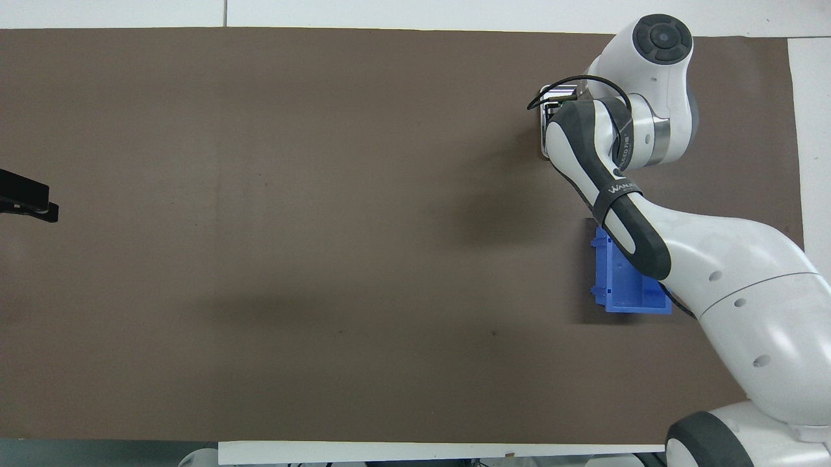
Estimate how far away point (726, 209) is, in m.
0.85
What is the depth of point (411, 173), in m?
0.87
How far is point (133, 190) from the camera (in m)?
0.85
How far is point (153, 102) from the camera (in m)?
0.88
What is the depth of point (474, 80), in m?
0.88
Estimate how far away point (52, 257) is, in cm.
84.6
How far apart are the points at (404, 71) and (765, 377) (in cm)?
74.6
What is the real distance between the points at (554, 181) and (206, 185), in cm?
67.0
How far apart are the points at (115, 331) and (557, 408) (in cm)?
83.4
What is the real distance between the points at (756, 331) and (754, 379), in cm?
4.3
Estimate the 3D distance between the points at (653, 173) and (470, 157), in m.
0.36
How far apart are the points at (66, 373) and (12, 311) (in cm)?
15.8
